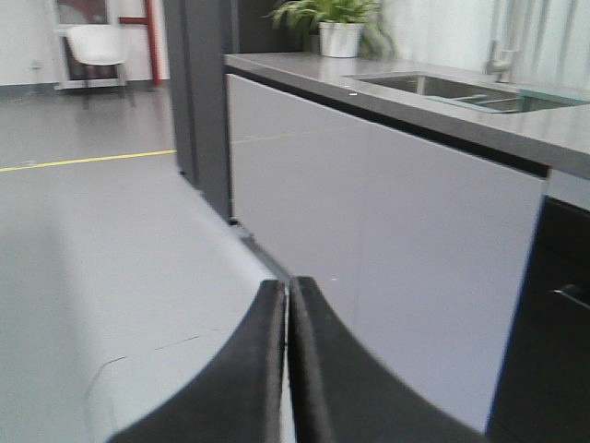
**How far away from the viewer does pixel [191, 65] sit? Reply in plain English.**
Relative to the camera, pixel [191, 65] sits at a depth of 2.35 m.

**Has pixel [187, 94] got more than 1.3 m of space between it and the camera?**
yep

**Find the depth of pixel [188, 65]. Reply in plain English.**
In camera coordinates, pixel [188, 65] has a depth of 2.39 m.

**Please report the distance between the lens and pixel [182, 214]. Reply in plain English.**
In this image, the depth of pixel [182, 214] is roughly 2.41 m.

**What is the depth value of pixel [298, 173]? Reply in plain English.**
In camera coordinates, pixel [298, 173] has a depth of 1.54 m.

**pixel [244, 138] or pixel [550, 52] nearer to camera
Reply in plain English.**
Of pixel [244, 138] and pixel [550, 52], nearest the camera position is pixel [550, 52].

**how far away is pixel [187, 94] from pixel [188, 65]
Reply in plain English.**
Between pixel [188, 65] and pixel [187, 94], the distance is 0.16 m.

